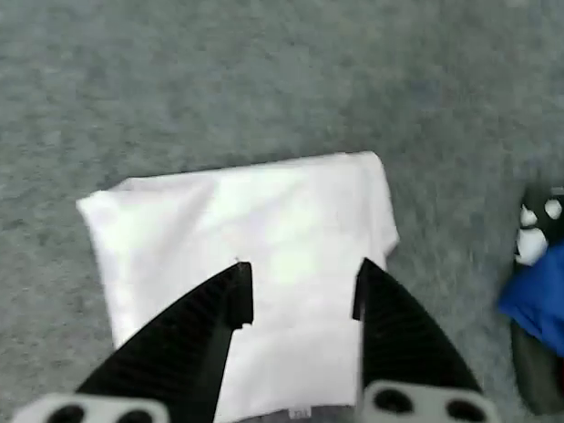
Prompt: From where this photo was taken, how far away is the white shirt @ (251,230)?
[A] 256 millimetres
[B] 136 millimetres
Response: [A] 256 millimetres

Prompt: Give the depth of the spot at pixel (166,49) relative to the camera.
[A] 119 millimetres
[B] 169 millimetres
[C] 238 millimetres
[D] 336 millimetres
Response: [C] 238 millimetres

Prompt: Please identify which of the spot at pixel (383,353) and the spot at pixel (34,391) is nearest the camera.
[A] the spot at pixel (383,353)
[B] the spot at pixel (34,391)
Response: [A] the spot at pixel (383,353)

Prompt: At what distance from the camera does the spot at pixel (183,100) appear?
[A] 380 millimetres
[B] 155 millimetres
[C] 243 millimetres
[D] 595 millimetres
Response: [C] 243 millimetres

